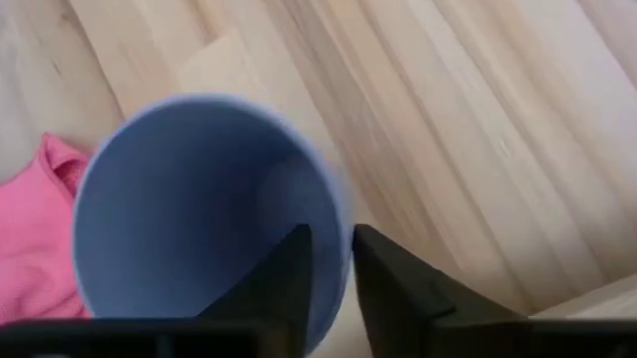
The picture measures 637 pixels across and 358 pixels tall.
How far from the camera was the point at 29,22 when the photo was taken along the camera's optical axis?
0.255 meters

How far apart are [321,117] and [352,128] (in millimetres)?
20

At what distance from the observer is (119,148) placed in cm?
10.3

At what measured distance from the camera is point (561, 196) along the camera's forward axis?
0.651 ft

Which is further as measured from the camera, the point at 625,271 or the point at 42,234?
the point at 42,234

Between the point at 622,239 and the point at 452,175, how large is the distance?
0.087 metres

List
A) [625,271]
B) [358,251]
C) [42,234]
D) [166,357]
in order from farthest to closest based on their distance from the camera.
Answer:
[42,234], [625,271], [358,251], [166,357]

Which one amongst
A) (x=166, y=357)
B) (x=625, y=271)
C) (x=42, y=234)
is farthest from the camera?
(x=42, y=234)

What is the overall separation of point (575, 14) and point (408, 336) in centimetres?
20.8

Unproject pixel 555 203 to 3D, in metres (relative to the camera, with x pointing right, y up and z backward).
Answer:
(0.122, -0.013, -0.199)

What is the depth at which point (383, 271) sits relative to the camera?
0.257ft

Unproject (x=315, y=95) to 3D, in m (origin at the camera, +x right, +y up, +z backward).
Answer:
(-0.002, 0.049, -0.220)

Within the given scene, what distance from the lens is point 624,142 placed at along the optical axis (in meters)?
0.194

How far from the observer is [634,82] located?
19.3 cm

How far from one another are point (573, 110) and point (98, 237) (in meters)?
0.221

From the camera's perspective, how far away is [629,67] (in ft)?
0.635

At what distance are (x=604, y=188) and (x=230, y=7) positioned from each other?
0.230 meters

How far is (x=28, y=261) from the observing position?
213mm

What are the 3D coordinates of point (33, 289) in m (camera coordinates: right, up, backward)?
(-0.166, -0.064, -0.211)

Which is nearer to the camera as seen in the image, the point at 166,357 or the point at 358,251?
the point at 166,357

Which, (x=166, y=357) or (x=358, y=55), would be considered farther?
(x=358, y=55)

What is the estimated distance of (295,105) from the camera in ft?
0.728
